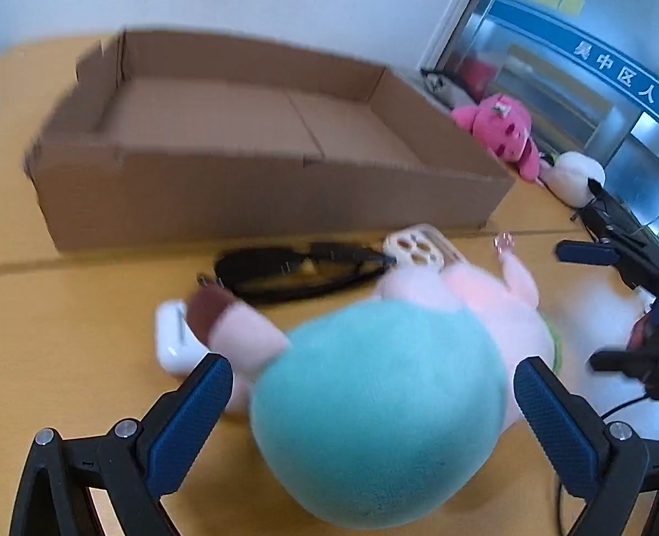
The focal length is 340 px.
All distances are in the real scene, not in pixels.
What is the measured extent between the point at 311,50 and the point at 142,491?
0.52 metres

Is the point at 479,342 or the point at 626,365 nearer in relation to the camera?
the point at 479,342

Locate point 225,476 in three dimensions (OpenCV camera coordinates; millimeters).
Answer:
(-50, 95, 129)

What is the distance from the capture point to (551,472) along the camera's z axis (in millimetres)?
166

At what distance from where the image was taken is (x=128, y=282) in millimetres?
179

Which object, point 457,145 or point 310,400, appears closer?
point 310,400

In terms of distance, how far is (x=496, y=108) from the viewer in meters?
0.55

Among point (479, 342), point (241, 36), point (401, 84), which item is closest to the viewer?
point (479, 342)

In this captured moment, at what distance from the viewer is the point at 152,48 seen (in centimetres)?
33.4

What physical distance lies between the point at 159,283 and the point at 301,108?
334 mm

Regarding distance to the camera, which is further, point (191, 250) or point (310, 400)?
point (191, 250)

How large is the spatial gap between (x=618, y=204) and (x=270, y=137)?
0.84 metres

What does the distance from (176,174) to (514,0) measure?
3.890 ft

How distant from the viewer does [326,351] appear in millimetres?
108

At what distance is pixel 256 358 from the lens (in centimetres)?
11.5

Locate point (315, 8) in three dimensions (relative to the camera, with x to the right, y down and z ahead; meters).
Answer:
(-0.062, -0.703, 0.724)

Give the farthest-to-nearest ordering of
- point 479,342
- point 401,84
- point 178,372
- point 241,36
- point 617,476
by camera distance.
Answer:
point 401,84
point 241,36
point 178,372
point 479,342
point 617,476

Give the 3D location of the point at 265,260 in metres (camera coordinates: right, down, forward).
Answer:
(-0.041, -0.005, 0.216)

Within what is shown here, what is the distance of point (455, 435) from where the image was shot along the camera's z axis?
0.10 metres

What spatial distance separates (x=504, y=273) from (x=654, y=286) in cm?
15.9

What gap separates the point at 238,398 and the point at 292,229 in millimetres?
136

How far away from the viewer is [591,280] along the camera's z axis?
39.4 cm

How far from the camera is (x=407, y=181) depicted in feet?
0.79
